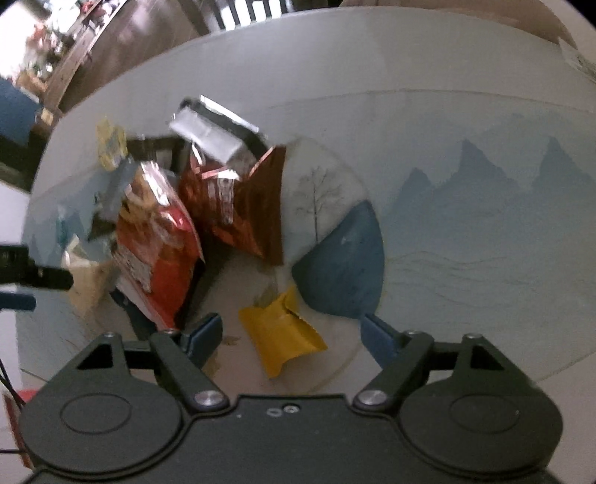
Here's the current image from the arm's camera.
Q1. Where in the image can you see any table? If it isn't there, say absent.
A1. (335,56)

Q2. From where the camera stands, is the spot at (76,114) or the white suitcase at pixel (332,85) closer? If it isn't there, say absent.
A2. absent

Q3. Locate the small yellow packet with one point. If it isn't there, say absent.
A3. (281,331)

Q4. What's the depth to the red snack bag at pixel (157,238)? A rough figure will do. If it isn't there, say absent.
A4. Around 0.17 meters

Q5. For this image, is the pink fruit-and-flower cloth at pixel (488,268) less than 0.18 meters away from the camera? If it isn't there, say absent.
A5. absent

